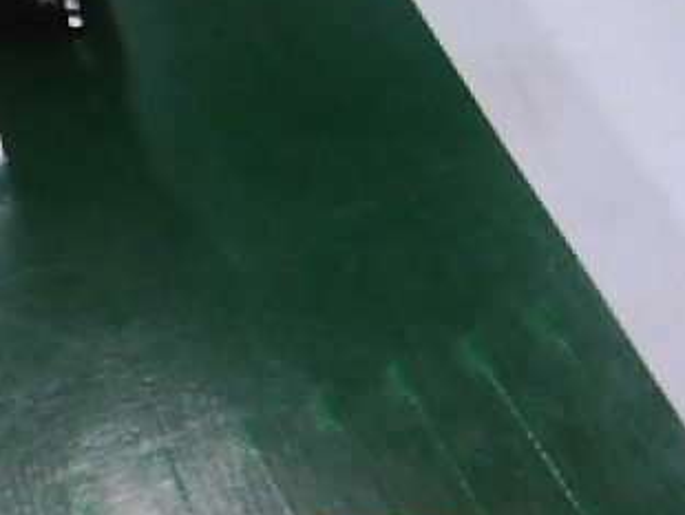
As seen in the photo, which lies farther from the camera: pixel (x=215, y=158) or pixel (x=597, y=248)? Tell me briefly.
Pixel (x=597, y=248) is more distant.
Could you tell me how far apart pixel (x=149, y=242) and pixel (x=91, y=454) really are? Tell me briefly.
Looks like 4.6 cm.
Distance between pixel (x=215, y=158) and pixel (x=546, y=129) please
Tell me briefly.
It comes to 13.2 cm.
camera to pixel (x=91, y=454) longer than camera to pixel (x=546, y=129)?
No.
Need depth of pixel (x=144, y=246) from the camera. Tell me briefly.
21.3 cm.
